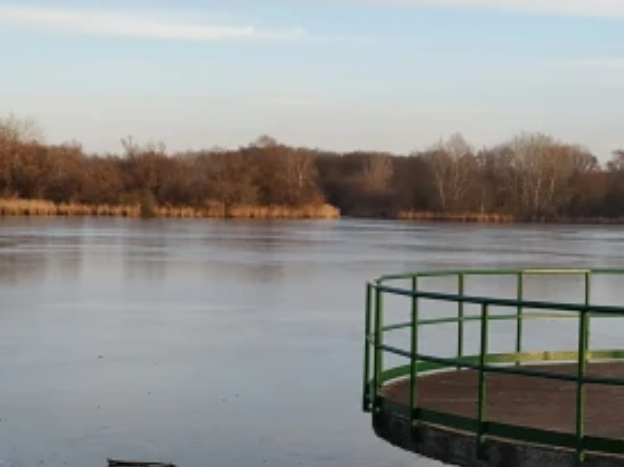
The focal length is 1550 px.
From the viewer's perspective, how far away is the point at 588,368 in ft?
44.0

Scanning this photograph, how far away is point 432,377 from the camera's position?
12830mm

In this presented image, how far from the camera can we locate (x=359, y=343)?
23.8 m

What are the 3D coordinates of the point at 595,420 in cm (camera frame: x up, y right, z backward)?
(-123, 186, -1005)

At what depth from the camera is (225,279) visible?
128ft

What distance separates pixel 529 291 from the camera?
36.3 m

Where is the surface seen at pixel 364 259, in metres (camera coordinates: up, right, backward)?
(-0.86, 1.72, -50.57)

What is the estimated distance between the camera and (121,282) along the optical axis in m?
37.1

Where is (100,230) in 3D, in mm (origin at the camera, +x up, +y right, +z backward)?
(132, -10193, -75690)

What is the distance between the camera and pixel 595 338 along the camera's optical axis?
79.2 ft

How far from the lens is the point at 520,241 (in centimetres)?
7111

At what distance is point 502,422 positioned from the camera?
974cm
